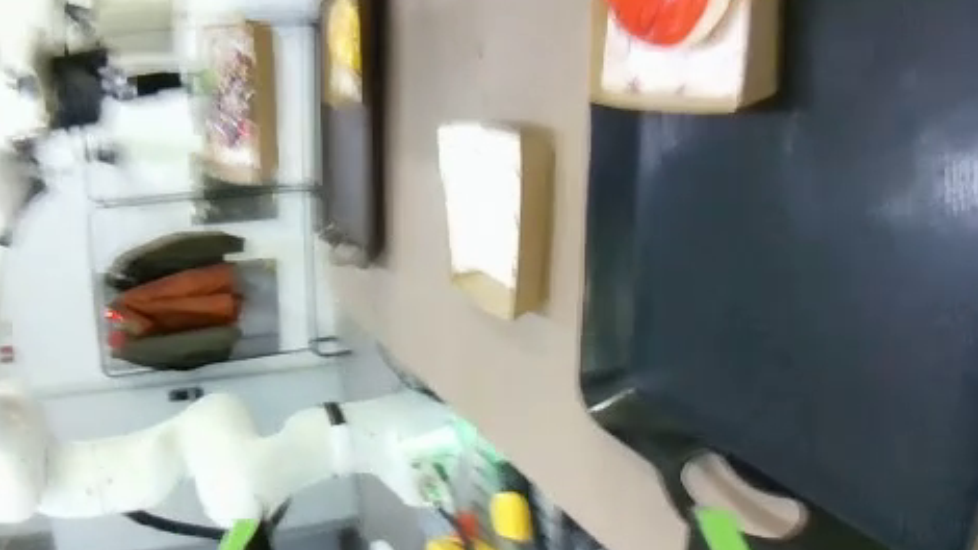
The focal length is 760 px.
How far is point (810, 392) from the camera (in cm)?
33.8
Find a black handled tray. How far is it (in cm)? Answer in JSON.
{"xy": [879, 219], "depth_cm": 29.1}
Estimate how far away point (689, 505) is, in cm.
38.8
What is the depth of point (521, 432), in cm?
64.1
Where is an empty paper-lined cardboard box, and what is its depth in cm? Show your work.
Location: (496, 209)
Edges: (496, 123), (496, 317)
Size in pixels = 317 - 123 = 194 px
Physical size ~ 15.6 cm
Distance = focal length * physical size / size in pixels = 760 * 15.6 / 194 = 61.1 cm
